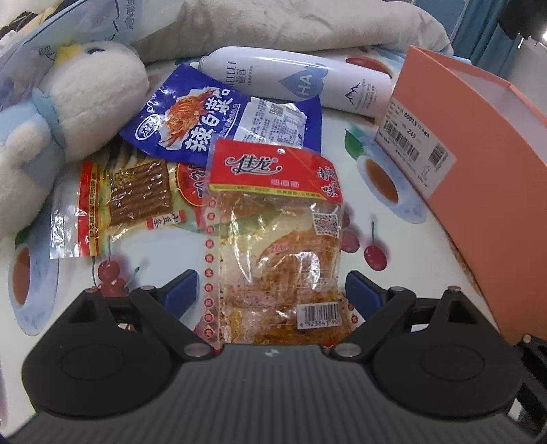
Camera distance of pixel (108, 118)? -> 6.6 in.
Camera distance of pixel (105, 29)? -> 6.3 in.
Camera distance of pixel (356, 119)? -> 10.9 in.
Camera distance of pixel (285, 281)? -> 5.8 in.
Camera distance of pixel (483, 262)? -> 6.3 in.
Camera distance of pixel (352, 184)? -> 8.5 in.
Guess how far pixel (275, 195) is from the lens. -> 6.8 in.
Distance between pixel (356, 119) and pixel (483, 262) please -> 8.3 in.
